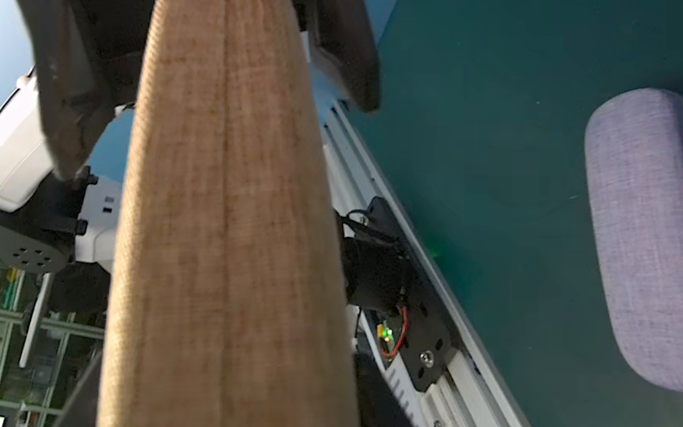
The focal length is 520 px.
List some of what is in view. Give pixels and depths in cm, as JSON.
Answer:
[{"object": "purple case", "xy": [664, 242], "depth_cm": 35.2}]

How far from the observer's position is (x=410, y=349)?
1.909 feet

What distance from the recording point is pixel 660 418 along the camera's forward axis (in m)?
0.38

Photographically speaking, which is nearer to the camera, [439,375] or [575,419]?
[575,419]

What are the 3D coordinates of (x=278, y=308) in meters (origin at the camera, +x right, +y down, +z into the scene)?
(-0.009, 0.011, 0.074)

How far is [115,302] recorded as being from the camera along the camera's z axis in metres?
0.07

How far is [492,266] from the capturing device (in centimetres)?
51.1

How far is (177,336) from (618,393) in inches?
15.36

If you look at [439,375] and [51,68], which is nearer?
[51,68]

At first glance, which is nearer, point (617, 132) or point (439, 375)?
point (617, 132)

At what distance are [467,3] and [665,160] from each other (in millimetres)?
305

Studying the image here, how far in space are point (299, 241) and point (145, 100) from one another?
3.4 centimetres

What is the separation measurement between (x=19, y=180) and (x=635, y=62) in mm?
456

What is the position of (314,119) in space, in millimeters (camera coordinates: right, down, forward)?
(-5, -16, 93)

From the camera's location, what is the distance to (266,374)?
0.236 ft

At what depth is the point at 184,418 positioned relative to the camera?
0.225 ft

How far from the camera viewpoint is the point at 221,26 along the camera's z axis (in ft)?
0.29

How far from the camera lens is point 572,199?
17.71 inches
